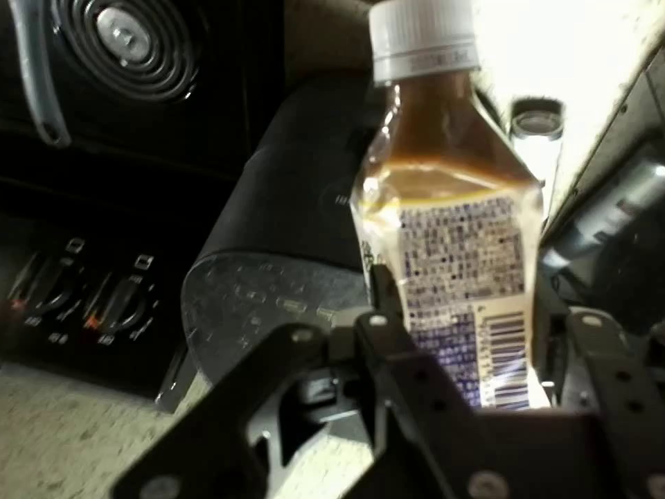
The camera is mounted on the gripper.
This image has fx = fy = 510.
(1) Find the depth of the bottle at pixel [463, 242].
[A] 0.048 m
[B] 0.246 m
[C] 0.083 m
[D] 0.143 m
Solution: [D] 0.143 m
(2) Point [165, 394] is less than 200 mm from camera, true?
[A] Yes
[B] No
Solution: [B] No
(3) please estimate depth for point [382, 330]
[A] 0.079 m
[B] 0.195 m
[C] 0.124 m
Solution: [C] 0.124 m
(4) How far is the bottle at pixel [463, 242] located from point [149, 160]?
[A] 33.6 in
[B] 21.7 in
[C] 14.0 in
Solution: [B] 21.7 in
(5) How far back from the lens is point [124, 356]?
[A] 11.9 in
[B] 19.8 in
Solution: [B] 19.8 in
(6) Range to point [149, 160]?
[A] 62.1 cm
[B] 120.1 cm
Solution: [A] 62.1 cm
